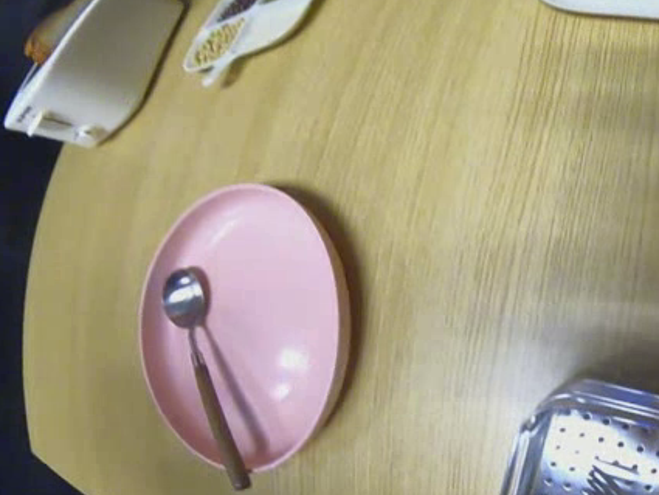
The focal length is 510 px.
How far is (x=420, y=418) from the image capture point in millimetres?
286

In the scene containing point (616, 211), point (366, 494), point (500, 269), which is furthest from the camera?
point (366, 494)

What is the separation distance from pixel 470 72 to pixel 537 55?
0.043 m

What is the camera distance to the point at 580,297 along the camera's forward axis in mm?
242

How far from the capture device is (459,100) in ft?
1.009

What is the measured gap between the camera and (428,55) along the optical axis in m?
0.332

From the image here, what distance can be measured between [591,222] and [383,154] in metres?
0.144

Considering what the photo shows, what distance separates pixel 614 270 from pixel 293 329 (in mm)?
205

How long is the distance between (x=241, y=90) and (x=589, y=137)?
30.6 cm

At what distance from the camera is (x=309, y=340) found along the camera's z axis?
326 millimetres

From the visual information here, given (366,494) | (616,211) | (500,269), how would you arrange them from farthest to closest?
(366,494)
(500,269)
(616,211)

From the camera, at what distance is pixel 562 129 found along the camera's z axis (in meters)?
0.265

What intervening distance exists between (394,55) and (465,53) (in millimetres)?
55

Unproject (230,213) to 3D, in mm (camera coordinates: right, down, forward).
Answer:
(-75, -31, 374)

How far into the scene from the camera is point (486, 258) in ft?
0.910

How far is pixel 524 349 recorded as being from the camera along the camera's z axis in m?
0.255

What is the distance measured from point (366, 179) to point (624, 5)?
0.209 m

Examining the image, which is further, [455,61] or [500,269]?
[455,61]

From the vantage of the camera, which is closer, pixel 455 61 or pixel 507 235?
pixel 507 235

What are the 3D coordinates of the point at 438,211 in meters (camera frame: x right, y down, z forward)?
(0.063, -0.024, 0.300)

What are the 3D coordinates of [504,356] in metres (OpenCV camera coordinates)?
(0.096, 0.069, 0.261)

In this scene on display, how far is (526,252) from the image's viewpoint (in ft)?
0.866
